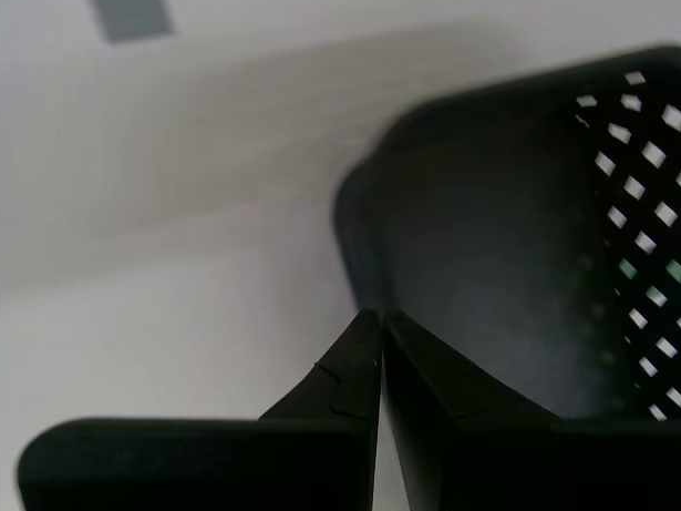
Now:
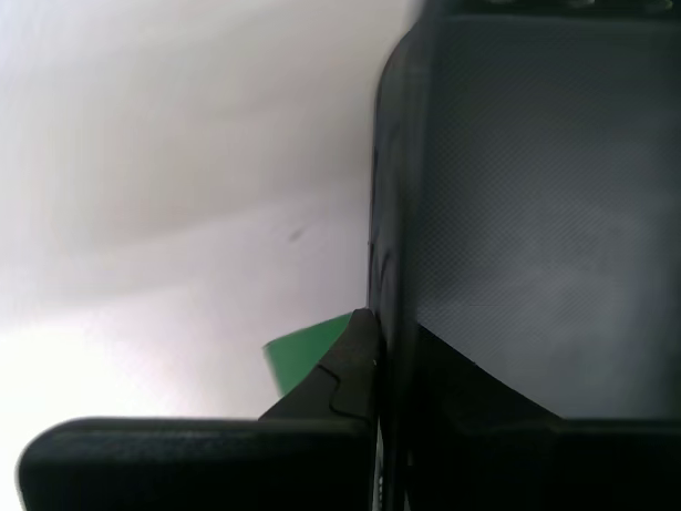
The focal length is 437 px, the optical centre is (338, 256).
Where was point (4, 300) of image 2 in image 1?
[197, 307]
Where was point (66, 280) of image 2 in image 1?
[244, 293]
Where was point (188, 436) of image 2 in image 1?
on the gripper
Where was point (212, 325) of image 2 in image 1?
hidden
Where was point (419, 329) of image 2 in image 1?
on the gripper
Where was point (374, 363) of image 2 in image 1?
on the gripper
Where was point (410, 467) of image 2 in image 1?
on the gripper
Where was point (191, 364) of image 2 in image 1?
hidden
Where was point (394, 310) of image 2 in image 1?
on the gripper
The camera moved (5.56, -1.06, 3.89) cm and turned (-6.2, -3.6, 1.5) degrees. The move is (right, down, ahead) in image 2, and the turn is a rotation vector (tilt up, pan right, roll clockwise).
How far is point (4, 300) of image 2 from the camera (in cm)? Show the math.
In image 1: (197, 307)
Lens distortion: small
Corrected for the turn = (197, 307) rotated by (6.2, 3.6, -1.5) degrees = (228, 262)
Disparity in x = 228 - 4 = 224 px
Pixels from centre = 228 - 338 = -110 px
Depth = (focal length × move right - pixels from centre × move ahead) / disparity = (437 × 5.56 - (-110) × 3.89) / 224 = (2429.72 - (-427.9)) / 224 = 2857.62 / 224 = 12.8 cm
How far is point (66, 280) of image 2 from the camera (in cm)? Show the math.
In image 1: (244, 293)
Lens distortion: small
Corrected for the turn = (244, 293) rotated by (6.2, 3.6, -1.5) degrees = (273, 248)
Disparity in x = 273 - 66 = 207 px
Pixels from centre = 273 - 338 = -65 px
Depth = (focal length × move right - pixels from centre × move ahead) / disparity = (437 × 5.56 - (-65) × 3.89) / 207 = (2429.72 - (-252.85)) / 207 = 2682.57 / 207 = 13.0 cm
